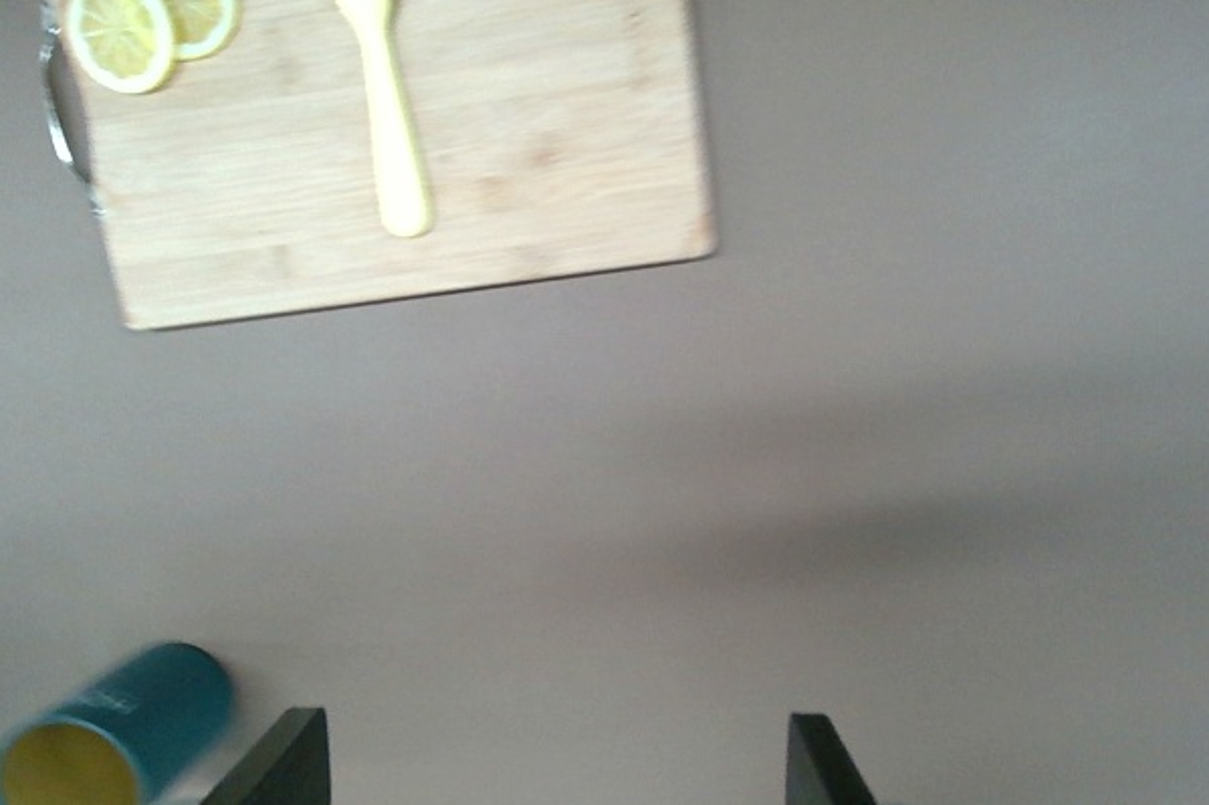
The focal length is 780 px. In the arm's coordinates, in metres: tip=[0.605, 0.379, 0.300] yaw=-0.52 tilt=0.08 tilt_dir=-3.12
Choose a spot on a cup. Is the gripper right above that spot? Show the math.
Cup: at (51, 795)
Going straight down, the gripper lands at: (628, 467)
Gap right in the image ≈ -0.326 m
Gap up in the image ≈ -0.177 m
Image right, in the arm's axes = (cos(yaw), sin(yaw)) = (cos(-0.52), sin(-0.52)) = (0.868, -0.497)
Image up, in the arm's axes = (-sin(yaw), cos(yaw)) = (0.497, 0.868)
Move = gap right × image right + gap up × image up = -0.326 × (0.868, -0.497) + (-0.177) × (0.497, 0.868) = (-0.371, 0.008) m
Target = tip + move = (0.605, 0.379) + (-0.371, 0.008) = (0.234, 0.387) m
Length of the move = √((-0.371)² + 0.008²) = 0.371 m
Lined up (within 0.02 m)? 0.371 ≥ 0.02, so no
